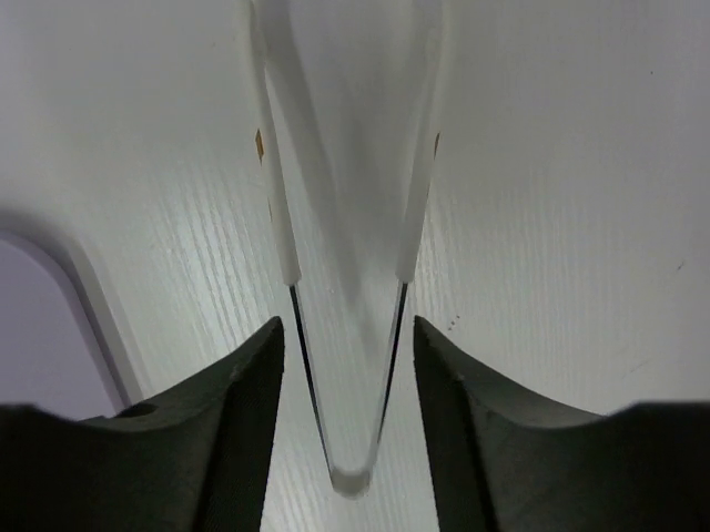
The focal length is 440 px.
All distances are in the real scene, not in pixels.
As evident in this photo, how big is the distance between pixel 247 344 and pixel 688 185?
0.624ft

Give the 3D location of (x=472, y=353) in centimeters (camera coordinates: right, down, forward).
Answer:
(5.7, 4.1, 20.6)

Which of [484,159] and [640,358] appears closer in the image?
[484,159]

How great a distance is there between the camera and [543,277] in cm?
19.4

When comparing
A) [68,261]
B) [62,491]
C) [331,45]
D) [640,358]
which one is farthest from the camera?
[640,358]

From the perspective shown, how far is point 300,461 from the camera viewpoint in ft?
0.74

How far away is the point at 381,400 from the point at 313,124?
13.3 cm

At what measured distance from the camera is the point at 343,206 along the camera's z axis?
0.591ft

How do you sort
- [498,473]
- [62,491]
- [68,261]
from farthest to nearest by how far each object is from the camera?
[68,261]
[498,473]
[62,491]

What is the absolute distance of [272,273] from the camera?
19.0cm

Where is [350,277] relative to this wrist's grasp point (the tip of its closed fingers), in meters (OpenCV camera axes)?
(0.001, -0.016, 0.042)

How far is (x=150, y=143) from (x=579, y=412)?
0.17m

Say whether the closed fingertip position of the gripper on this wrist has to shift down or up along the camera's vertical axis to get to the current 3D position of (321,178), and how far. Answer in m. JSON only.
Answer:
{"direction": "up", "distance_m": 0.057}

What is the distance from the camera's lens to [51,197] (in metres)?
0.18

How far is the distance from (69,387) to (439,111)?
0.693ft

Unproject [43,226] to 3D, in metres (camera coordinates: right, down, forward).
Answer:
(-0.129, -0.017, 0.180)

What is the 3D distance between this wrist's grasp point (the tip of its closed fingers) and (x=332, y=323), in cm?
5.1

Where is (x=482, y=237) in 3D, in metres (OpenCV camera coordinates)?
(0.056, -0.013, 0.187)

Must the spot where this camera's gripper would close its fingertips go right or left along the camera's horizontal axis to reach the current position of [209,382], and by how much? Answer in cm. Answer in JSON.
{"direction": "left", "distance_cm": 2.9}

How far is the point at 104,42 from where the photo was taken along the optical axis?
0.16 meters

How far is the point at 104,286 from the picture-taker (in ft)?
0.62

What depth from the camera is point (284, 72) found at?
0.531 feet

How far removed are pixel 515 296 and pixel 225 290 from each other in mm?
130

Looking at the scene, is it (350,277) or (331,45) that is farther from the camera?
(350,277)

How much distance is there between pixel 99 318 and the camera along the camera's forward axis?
194 mm

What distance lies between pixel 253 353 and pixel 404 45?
0.12 metres

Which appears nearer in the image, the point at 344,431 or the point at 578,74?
the point at 578,74
